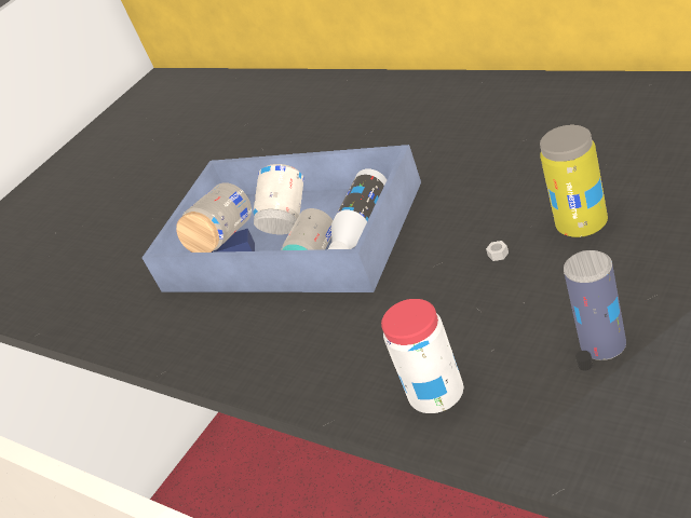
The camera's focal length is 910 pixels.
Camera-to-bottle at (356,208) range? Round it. 1.4 metres.
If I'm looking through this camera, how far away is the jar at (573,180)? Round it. 1.2 metres.
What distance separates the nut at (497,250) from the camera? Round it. 1.3 metres.
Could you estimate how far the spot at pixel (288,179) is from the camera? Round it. 1.4 metres.
